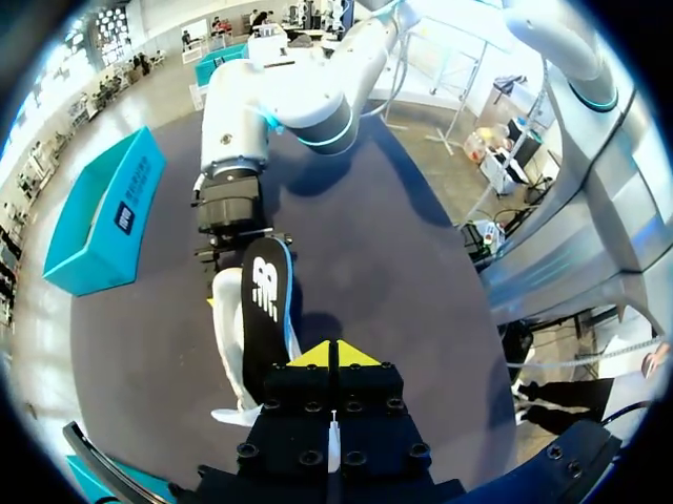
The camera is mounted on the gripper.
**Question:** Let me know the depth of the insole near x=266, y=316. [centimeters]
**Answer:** ~20.1 cm

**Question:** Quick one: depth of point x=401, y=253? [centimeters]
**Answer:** ~36.7 cm

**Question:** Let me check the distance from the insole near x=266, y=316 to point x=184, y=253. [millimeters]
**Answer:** ~260 mm

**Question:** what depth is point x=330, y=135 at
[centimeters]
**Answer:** ~29.0 cm

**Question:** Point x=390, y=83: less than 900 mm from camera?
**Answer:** No

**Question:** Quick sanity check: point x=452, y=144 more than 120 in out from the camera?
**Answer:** No

